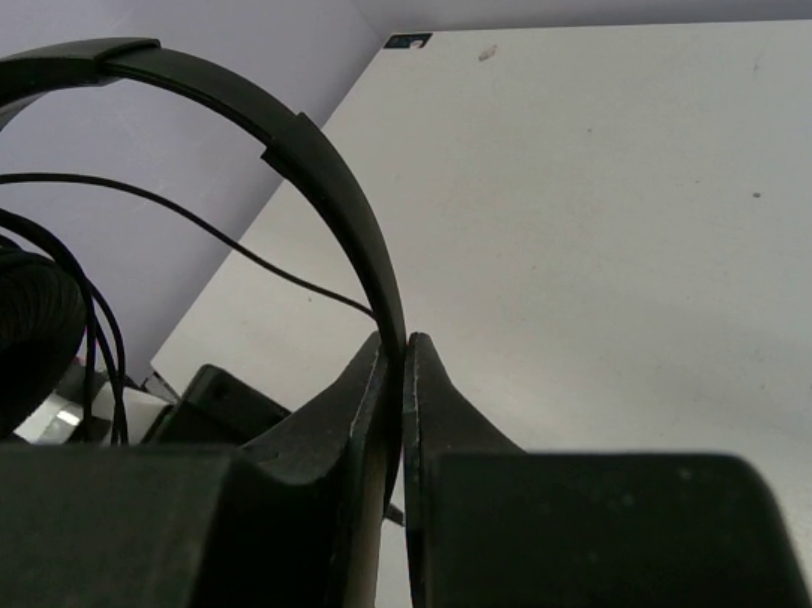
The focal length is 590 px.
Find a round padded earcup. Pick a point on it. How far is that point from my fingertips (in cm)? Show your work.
Where the fingertips would meet: at (402, 343), depth ≈ 14.9 cm
Round padded earcup: at (15, 306), depth ≈ 14.8 cm
Forward = object depth - fingertip depth = 14.8 - 14.9 = -0.1 cm
Right of the fingertips ≈ -9.9 cm
Down from the fingertips ≈ -0.9 cm
Total distance = √(forward² + right² + down²) = √((-0.1)² + (-9.9)² + (-0.9)²) = 9.9 cm
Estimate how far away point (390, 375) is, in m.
0.12
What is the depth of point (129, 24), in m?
0.80
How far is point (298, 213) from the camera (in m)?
0.91
